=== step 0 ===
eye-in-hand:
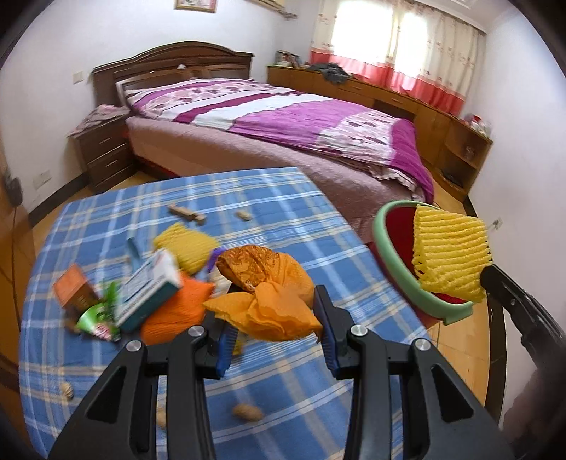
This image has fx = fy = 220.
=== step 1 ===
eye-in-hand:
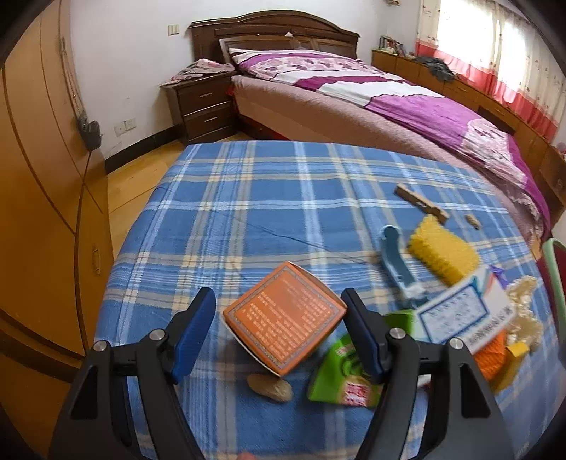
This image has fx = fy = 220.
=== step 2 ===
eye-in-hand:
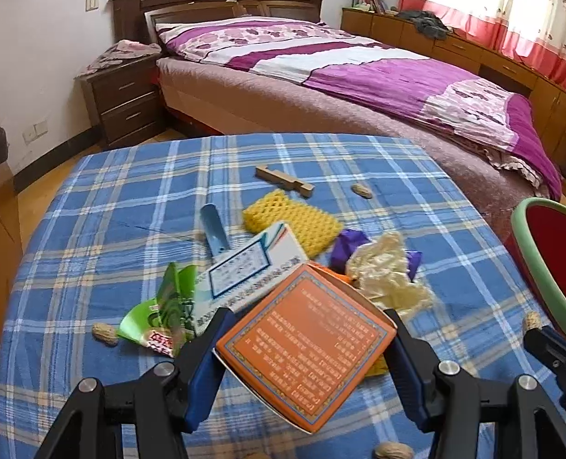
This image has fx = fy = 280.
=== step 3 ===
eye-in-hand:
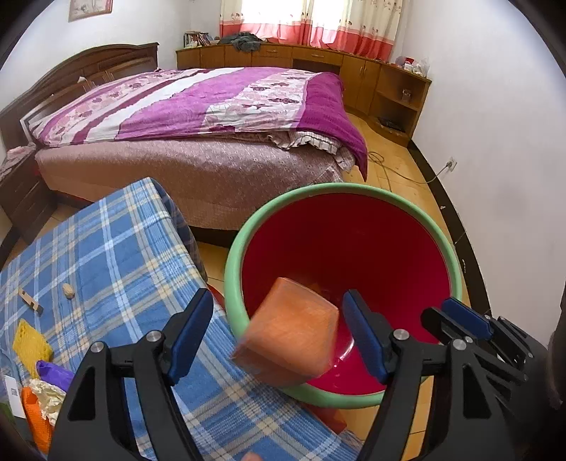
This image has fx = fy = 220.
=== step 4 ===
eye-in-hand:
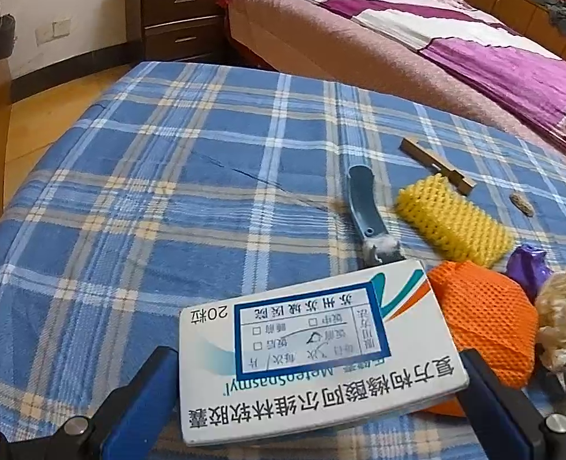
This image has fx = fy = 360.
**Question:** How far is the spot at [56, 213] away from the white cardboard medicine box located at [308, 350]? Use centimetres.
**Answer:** approximately 19.2 centimeters

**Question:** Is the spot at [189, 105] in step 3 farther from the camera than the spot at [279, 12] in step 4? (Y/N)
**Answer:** N

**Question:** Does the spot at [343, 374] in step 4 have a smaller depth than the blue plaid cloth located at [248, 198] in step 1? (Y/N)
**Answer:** Y

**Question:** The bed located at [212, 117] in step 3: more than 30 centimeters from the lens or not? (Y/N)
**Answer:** Y

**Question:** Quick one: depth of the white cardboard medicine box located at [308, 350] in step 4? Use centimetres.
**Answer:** approximately 10.2 centimeters

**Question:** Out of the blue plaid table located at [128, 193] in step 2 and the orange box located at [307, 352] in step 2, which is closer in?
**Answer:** the orange box

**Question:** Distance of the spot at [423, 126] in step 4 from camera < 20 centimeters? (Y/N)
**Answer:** N

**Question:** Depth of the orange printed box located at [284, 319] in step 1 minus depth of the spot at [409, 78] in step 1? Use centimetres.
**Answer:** approximately -191.9 centimeters

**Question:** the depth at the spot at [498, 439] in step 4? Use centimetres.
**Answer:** approximately 6.6 centimeters

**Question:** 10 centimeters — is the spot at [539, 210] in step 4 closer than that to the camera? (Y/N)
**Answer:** N

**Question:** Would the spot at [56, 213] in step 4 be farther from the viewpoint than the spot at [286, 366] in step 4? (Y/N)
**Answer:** Y

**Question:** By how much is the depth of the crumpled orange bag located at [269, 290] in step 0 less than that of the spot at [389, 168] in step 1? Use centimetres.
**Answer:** 17.3 centimeters

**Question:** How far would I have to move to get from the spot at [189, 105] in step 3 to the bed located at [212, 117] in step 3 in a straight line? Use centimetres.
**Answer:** approximately 16.3 centimeters

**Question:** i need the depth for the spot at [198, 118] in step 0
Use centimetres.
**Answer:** approximately 101.7 centimeters

